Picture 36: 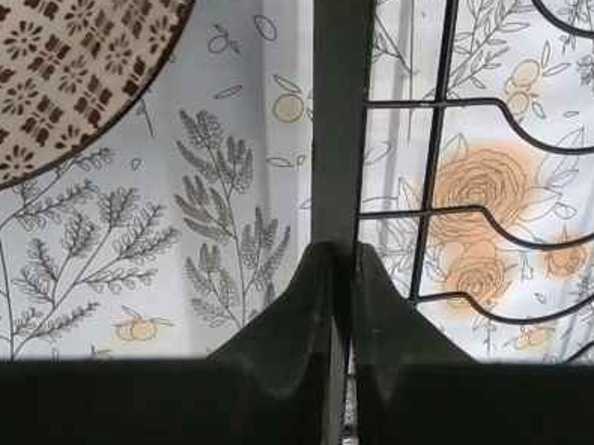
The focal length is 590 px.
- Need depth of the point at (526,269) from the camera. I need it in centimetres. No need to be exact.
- 23 cm
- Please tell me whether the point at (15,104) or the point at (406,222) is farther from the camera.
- The point at (406,222)
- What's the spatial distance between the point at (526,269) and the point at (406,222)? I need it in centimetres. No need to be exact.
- 6 cm
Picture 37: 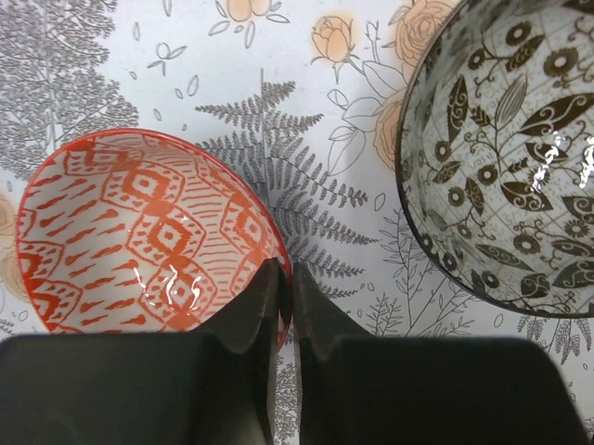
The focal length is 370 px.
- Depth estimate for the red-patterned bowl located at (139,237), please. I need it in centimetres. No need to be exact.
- 18 cm
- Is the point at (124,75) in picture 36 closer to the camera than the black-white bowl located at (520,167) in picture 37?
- Yes
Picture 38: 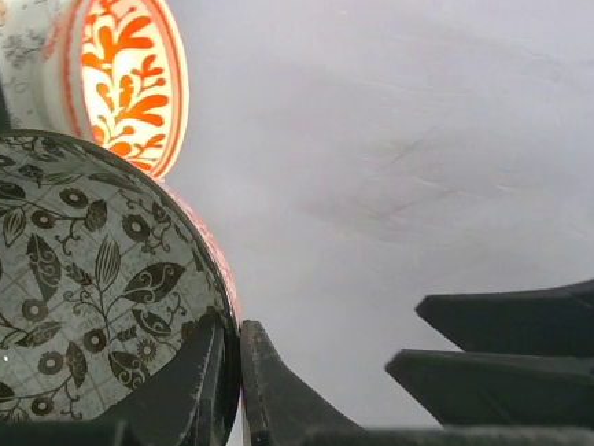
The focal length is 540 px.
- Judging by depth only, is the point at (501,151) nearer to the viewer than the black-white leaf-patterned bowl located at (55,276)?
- No
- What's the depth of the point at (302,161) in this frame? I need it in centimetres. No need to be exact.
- 46 cm
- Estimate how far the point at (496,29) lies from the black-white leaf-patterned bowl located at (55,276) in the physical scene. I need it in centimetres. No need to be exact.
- 34 cm
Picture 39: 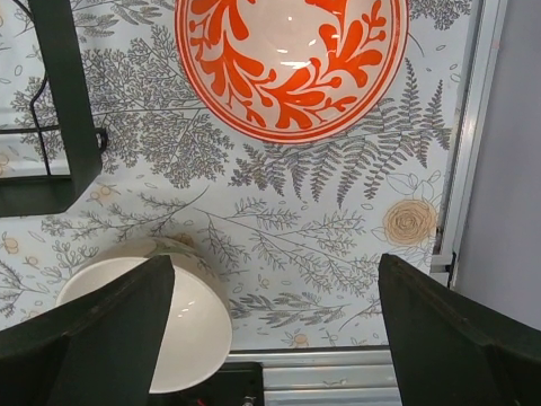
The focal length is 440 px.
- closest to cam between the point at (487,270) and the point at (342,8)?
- The point at (342,8)
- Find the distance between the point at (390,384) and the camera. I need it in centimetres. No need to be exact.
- 41 cm
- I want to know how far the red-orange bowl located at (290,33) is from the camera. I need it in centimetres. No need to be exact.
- 26 cm
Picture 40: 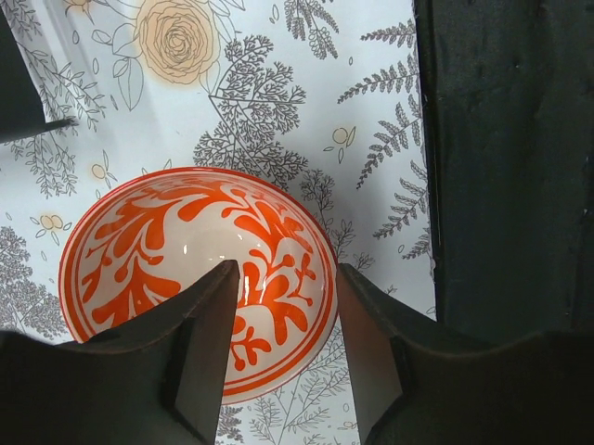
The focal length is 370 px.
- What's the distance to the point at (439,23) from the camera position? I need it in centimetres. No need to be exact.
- 15 cm
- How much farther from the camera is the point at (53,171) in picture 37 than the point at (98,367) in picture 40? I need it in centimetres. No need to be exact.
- 9 cm
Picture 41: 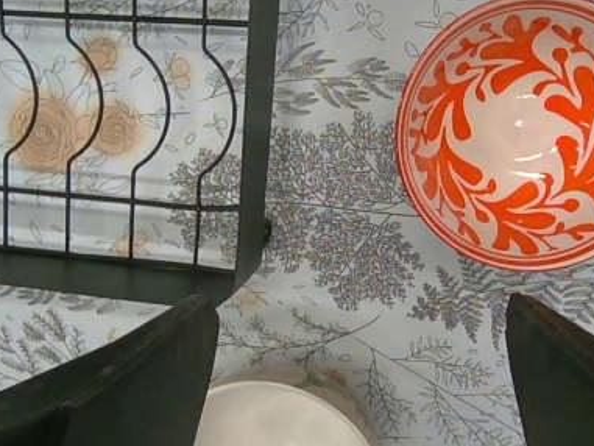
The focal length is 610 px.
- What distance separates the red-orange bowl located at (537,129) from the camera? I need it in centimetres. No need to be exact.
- 28 cm
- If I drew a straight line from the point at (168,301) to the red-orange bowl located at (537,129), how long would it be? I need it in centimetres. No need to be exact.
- 19 cm
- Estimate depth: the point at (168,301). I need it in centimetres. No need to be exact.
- 29 cm
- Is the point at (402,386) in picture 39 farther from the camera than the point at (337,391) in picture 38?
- No
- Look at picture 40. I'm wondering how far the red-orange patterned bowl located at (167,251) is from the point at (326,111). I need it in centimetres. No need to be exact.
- 10 cm
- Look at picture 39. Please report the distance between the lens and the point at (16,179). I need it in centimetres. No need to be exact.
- 29 cm
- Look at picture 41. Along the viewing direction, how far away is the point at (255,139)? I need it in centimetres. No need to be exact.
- 28 cm
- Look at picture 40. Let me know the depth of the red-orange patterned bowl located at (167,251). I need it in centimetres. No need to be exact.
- 18 cm
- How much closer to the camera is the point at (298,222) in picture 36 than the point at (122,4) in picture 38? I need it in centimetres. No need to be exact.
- 11 cm
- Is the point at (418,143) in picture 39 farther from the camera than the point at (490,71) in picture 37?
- Yes
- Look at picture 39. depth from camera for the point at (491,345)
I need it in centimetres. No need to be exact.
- 7 cm
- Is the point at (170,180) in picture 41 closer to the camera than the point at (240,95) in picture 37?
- No
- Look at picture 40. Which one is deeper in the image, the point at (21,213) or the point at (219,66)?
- The point at (21,213)
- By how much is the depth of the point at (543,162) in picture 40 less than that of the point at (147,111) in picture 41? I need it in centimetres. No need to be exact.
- 18 cm
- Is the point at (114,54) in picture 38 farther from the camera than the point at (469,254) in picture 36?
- Yes
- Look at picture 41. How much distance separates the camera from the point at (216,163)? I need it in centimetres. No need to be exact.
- 31 cm
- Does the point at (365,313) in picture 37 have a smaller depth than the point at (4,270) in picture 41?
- Yes
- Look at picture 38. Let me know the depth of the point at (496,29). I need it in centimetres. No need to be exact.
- 40 cm
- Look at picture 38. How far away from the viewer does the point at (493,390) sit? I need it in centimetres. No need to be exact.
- 22 cm
